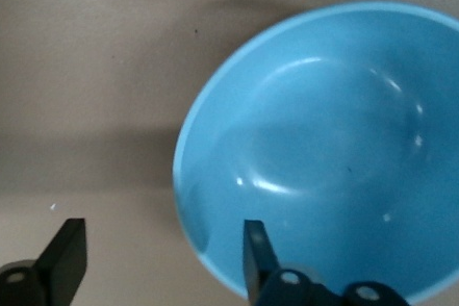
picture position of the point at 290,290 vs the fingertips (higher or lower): lower
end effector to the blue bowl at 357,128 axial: 3 centimeters
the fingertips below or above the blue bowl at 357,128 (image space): below
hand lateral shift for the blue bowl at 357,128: 9 centimeters to the right
